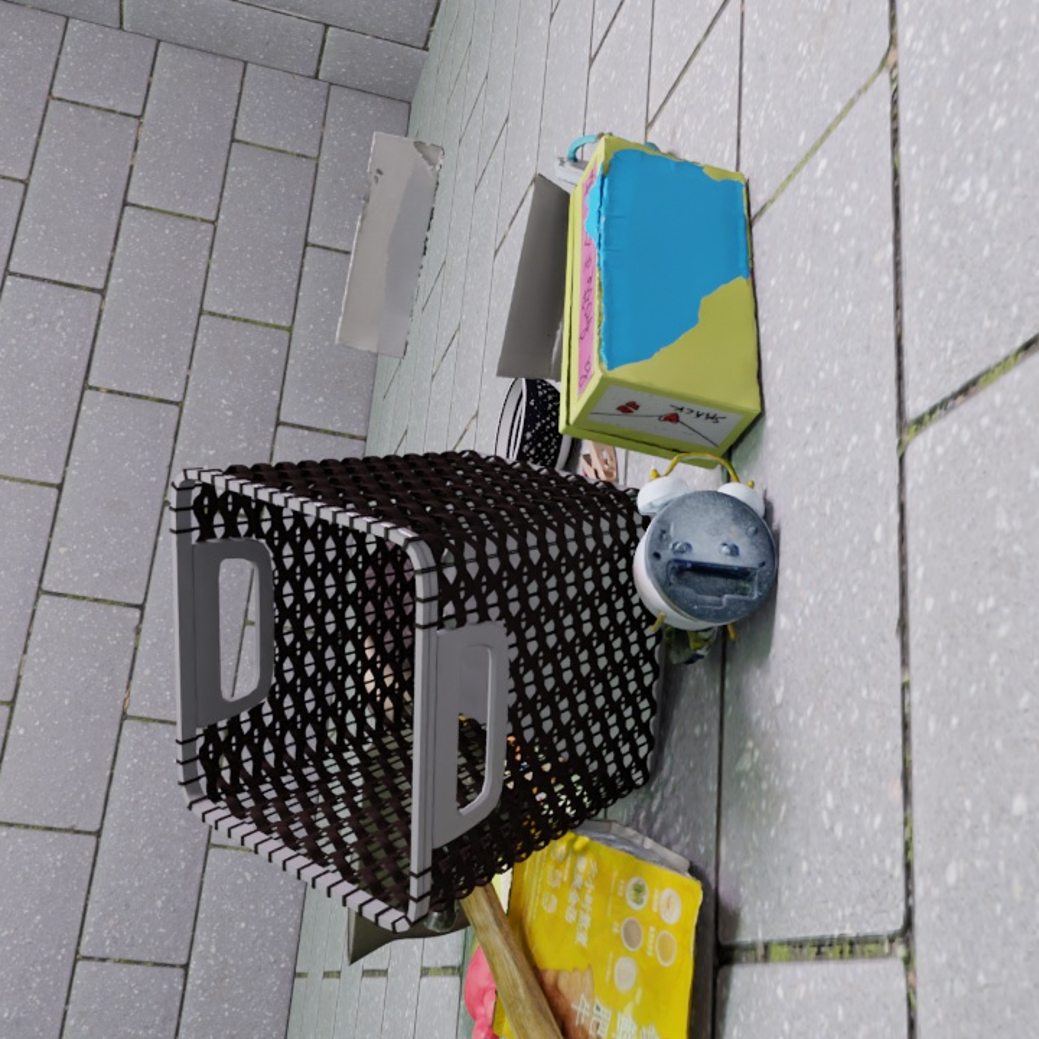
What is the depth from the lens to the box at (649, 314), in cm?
93.0
